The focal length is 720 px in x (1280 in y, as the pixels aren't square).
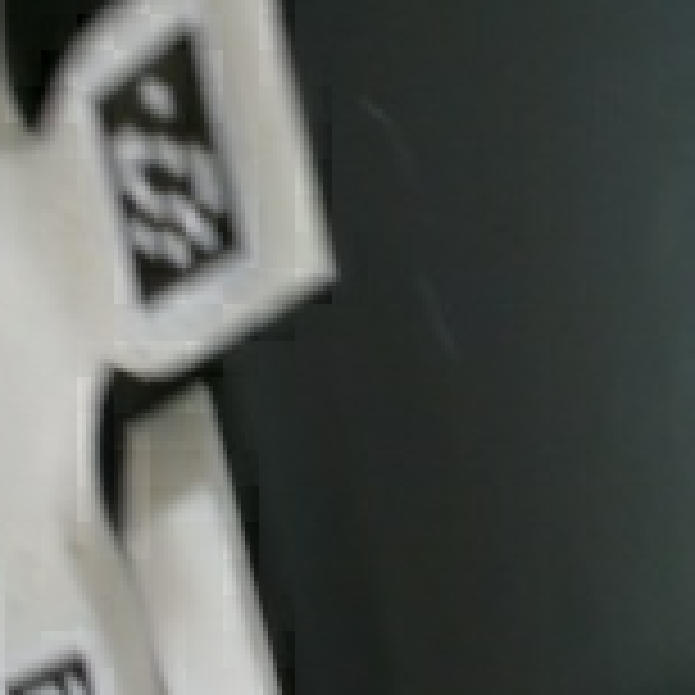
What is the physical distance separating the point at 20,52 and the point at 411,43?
8.7cm

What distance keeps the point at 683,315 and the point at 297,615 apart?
0.115 metres

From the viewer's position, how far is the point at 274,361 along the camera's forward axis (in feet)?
0.591

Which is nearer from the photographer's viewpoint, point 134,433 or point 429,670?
point 134,433

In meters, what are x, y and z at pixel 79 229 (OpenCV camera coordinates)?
(-0.043, -0.011, 0.114)

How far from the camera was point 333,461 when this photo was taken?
0.190 meters

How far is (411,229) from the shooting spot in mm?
180

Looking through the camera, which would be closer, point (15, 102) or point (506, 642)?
point (15, 102)

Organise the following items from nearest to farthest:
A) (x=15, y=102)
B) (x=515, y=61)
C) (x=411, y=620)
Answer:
(x=15, y=102)
(x=515, y=61)
(x=411, y=620)

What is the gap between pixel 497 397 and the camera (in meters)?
0.196

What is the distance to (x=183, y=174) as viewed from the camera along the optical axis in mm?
111

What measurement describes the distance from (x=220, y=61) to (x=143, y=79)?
0.012 meters

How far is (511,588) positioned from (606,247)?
60mm

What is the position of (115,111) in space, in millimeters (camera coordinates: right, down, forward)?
(-36, -21, 110)

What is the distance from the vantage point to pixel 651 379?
205 mm

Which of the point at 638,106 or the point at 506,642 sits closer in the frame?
the point at 638,106

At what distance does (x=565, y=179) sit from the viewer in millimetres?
186

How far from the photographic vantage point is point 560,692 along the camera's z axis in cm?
22.3

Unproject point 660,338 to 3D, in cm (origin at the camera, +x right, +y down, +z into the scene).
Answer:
(8.5, -0.1, 20.2)

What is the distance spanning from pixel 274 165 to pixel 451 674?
5.21 inches

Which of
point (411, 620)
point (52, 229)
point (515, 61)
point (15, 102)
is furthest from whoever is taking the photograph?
point (411, 620)

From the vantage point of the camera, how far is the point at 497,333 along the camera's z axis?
0.629 feet

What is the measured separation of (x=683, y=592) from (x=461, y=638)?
0.070 m
